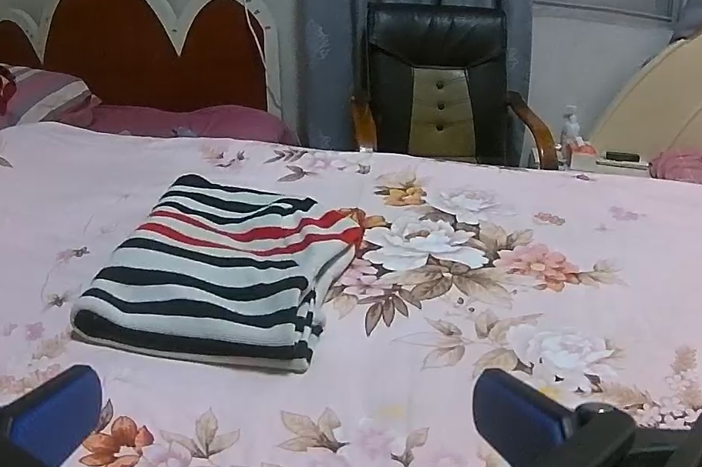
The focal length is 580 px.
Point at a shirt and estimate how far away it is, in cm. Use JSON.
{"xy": [220, 272], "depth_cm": 51.9}
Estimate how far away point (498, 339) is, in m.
0.473
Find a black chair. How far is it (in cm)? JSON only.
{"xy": [439, 84], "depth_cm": 163.9}
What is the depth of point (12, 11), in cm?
210.2
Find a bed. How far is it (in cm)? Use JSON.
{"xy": [651, 268], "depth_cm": 54.8}
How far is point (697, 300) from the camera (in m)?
0.485
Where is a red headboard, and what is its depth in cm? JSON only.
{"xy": [150, 45], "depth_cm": 201.5}
